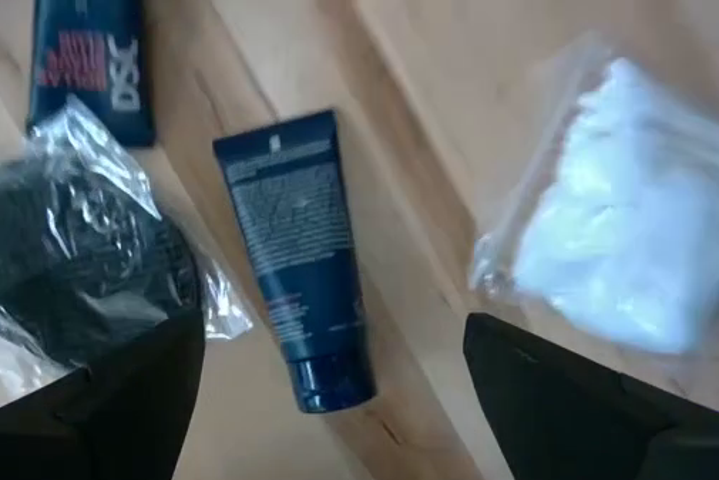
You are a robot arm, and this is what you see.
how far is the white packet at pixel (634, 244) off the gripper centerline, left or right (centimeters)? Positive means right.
10.3
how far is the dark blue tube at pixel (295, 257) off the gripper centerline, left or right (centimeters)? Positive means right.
-1.0
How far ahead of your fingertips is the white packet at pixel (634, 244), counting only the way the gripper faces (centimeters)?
4.9
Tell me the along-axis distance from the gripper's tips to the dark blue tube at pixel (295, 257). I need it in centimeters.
4.9
